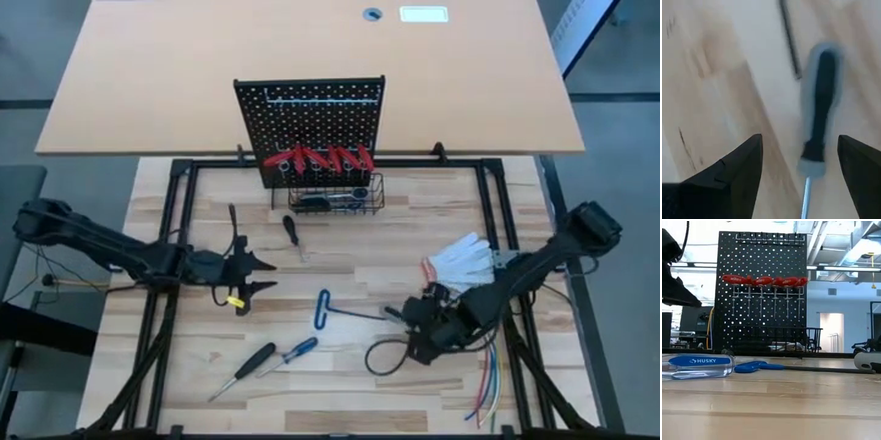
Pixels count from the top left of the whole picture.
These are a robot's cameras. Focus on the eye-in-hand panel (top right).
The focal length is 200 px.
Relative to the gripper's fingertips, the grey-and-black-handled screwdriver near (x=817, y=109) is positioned 1 centimetre to the right, 1 centimetre up and 4 centimetres forward.
